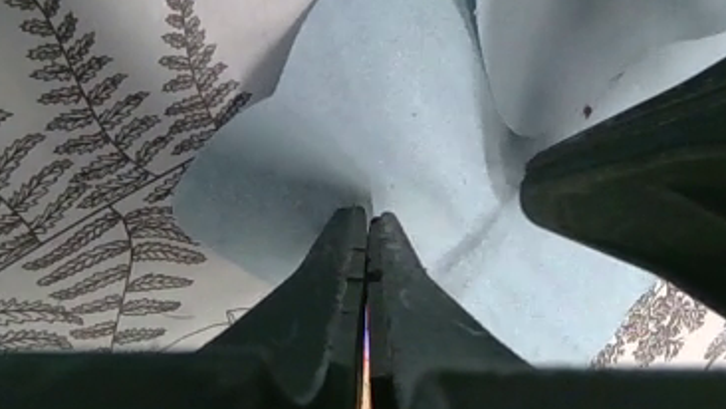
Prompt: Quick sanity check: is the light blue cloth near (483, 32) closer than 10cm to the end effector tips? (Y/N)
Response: Y

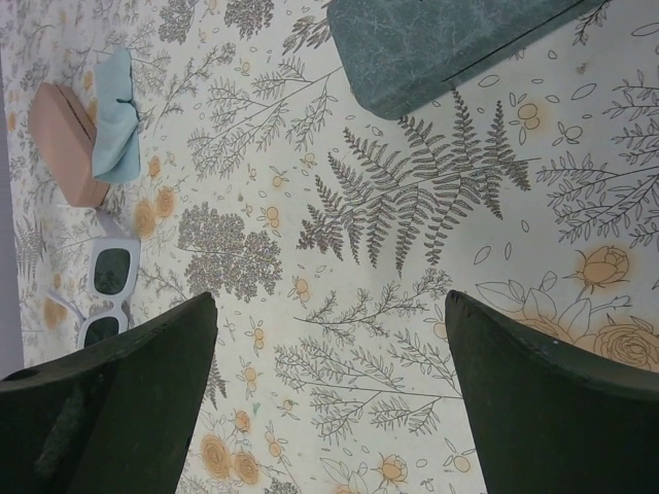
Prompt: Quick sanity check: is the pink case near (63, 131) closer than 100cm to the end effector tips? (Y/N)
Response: Y

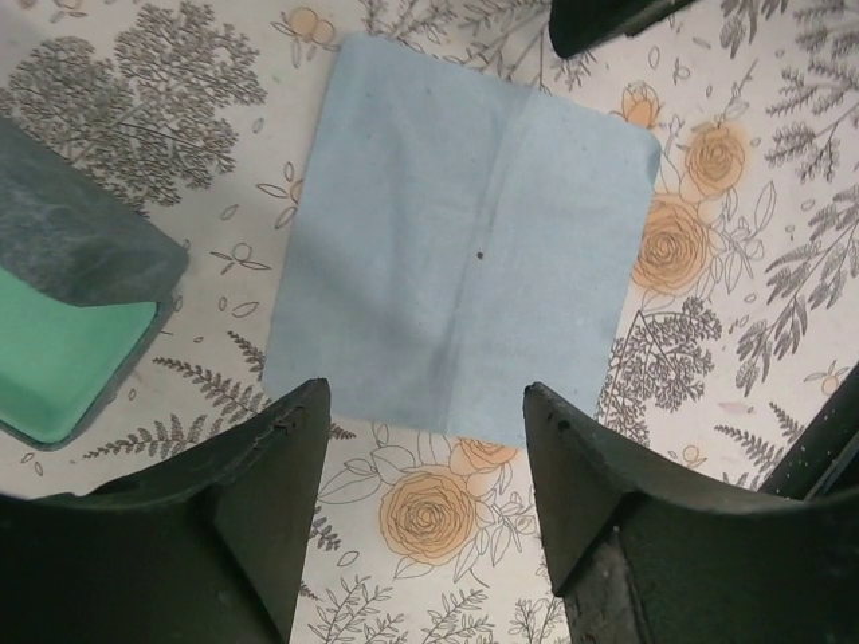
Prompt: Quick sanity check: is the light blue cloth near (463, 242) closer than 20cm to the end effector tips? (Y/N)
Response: Y

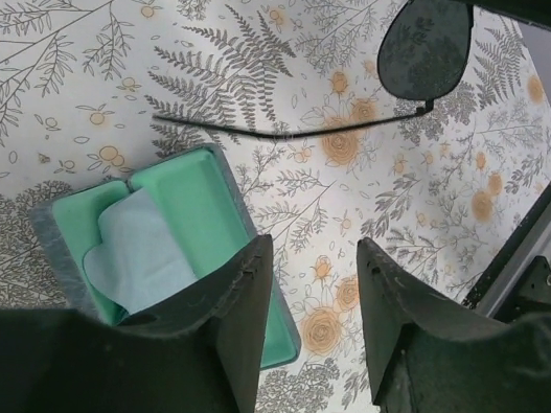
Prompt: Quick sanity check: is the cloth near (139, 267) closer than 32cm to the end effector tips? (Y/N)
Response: Y

